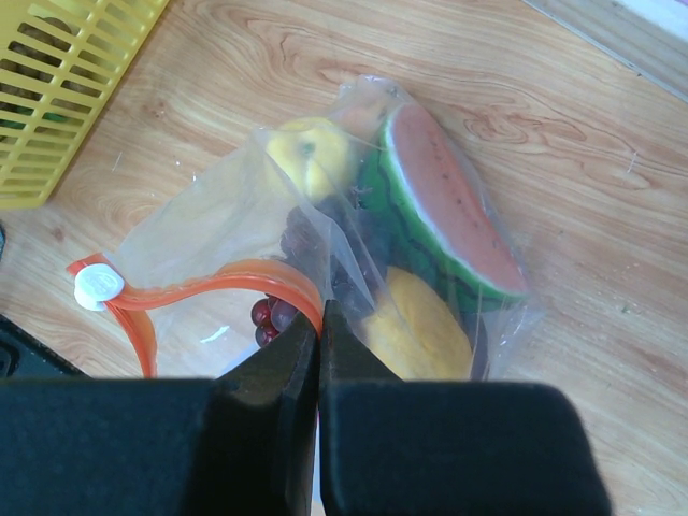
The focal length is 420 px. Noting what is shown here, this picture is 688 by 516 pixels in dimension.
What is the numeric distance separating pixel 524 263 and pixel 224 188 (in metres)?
0.246

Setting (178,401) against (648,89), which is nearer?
(178,401)

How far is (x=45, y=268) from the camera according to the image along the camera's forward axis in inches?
17.08

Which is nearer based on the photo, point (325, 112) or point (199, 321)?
point (325, 112)

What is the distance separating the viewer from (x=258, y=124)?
35.8 centimetres

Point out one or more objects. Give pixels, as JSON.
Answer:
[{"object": "white slider", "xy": [97, 284]}, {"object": "clear zip-top bag", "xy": [355, 247]}, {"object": "watermelon wedge", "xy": [452, 215]}]

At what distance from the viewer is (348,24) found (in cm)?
33.3

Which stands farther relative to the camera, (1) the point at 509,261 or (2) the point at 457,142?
(2) the point at 457,142

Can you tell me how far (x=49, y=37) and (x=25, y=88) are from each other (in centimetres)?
4.4

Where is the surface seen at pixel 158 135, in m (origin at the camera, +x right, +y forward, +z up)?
(-0.170, 0.388, 0.111)

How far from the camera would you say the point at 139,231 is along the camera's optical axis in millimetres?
392

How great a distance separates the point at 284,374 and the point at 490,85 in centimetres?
29.2

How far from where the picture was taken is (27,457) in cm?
3.0

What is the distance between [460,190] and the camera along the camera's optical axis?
0.279 metres

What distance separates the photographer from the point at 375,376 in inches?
3.18

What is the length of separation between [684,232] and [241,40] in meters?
0.368

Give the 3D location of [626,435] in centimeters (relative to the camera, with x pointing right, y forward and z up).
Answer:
(19.7, 28.5, -12.4)

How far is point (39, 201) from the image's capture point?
16.18 inches
